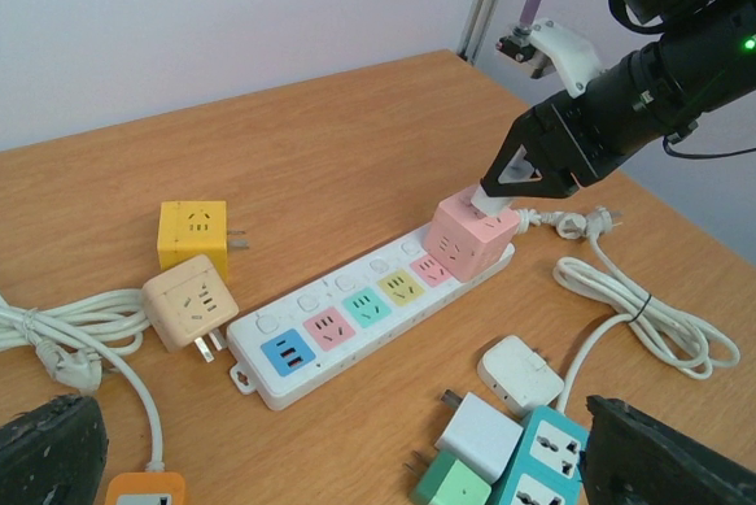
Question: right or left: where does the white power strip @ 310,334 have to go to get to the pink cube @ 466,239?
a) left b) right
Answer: b) right

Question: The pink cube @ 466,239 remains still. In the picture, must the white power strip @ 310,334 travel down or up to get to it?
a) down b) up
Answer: b) up

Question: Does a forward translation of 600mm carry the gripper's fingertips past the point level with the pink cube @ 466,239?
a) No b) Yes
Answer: b) Yes

